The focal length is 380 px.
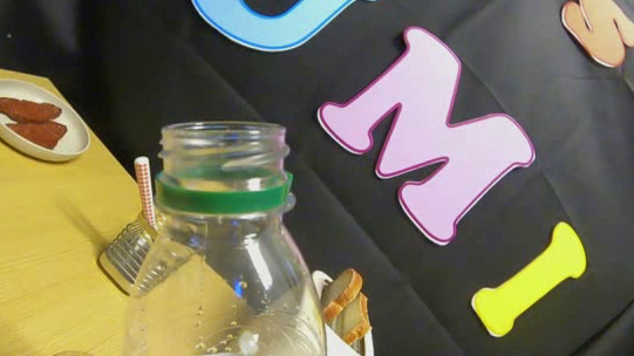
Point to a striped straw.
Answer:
(145, 185)

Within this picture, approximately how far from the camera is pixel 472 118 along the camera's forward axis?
0.646 metres

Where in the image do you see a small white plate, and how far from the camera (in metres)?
[35,118], 0.506 metres

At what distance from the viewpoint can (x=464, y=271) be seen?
0.665m

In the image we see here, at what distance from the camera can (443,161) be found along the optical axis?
0.653 m

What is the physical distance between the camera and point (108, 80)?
0.661 meters

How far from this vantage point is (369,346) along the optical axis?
0.380 meters

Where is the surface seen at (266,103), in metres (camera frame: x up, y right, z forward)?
(0.148, -0.083, 0.649)

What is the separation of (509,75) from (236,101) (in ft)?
1.693

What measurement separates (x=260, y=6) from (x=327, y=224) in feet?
1.530

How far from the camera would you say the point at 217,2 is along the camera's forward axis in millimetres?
638

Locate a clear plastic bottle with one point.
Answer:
[223,326]

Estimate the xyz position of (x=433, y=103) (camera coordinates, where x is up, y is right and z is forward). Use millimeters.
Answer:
(150, 207, 643)

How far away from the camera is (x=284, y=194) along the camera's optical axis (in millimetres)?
94

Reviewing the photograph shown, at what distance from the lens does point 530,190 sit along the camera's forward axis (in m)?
0.658

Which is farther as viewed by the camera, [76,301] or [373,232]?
[373,232]

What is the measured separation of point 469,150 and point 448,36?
239 millimetres

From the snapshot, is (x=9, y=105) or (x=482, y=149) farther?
(x=482, y=149)

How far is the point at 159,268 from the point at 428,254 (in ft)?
2.090
